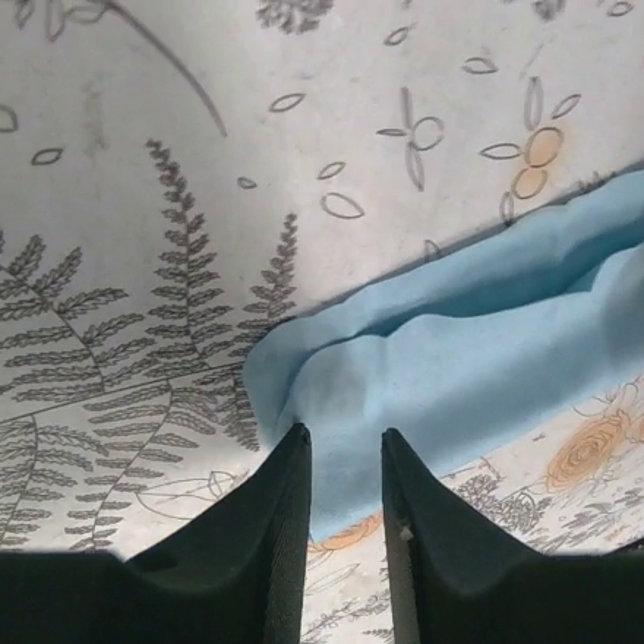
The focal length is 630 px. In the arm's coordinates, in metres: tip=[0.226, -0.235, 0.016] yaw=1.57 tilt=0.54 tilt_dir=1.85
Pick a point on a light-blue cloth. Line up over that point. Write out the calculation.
Light-blue cloth: pixel (455, 354)
Where the gripper would land: (339, 425)
Gap right in the picture: about 0.034 m
Gap up in the picture: about 0.007 m
Picture right, in the arm's axes = (cos(yaw), sin(yaw)) = (cos(1.57), sin(1.57)) = (0.001, 1.000)
Picture up, in the arm's axes = (-sin(yaw), cos(yaw)) = (-1.000, 0.001)
Move = gap right * picture right + gap up * picture up = 0.034 * (0.001, 1.000) + 0.007 * (-1.000, 0.001) = (-0.007, 0.034) m
New position = tip + move = (0.226, -0.235) + (-0.007, 0.034) = (0.219, -0.201) m
Length of the move = sqrt((-0.007)^2 + 0.034^2) = 0.035 m
Lined up before the move (within 0.02 m)? 0.035 >= 0.02, so no
